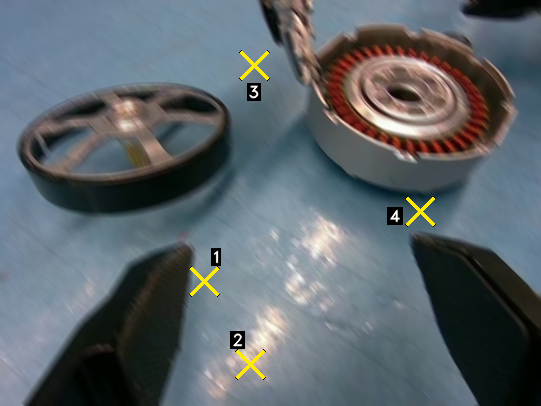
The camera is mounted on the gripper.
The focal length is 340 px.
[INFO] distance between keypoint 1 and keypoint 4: 0.106 m
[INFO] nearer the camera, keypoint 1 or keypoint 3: keypoint 1
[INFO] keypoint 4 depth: 0.161 m
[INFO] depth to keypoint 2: 0.115 m
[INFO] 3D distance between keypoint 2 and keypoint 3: 0.181 m
